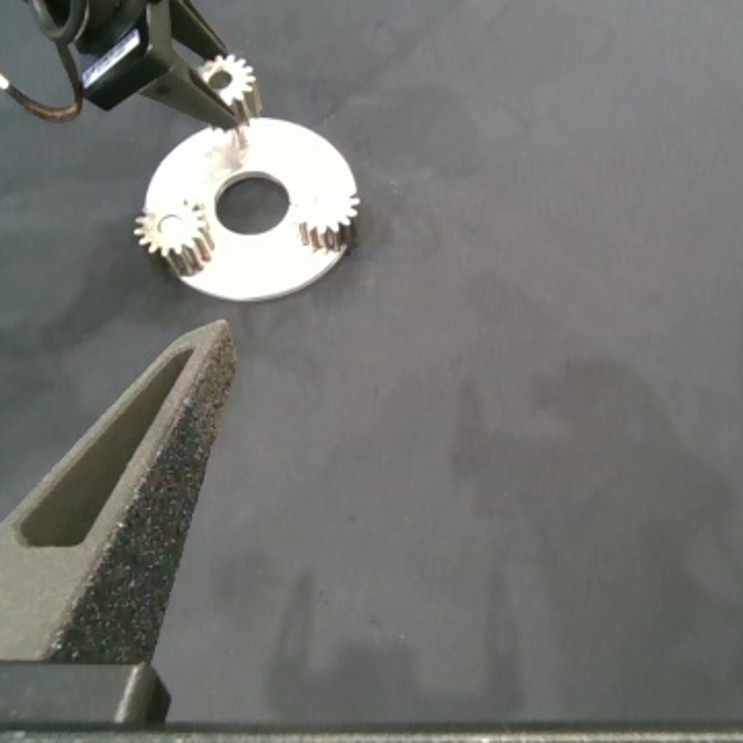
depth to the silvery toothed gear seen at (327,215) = 43 centimetres
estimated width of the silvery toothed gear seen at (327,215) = 4 centimetres
